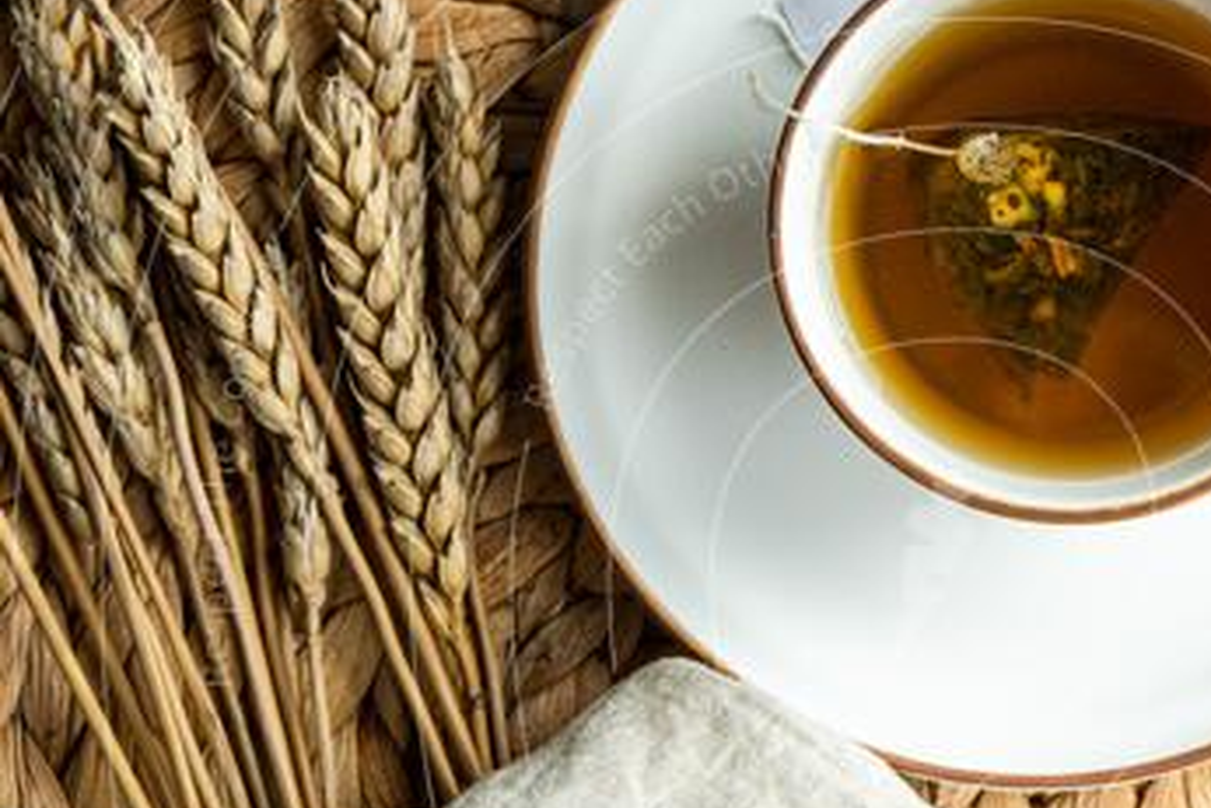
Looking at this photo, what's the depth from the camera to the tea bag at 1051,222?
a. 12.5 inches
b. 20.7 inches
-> b.
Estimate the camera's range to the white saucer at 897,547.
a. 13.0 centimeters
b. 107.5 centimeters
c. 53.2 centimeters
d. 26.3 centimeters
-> c.
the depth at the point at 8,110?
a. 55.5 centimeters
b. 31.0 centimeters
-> a.
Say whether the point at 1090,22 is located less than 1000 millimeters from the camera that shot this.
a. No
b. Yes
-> b.
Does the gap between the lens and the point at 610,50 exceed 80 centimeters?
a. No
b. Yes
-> a.
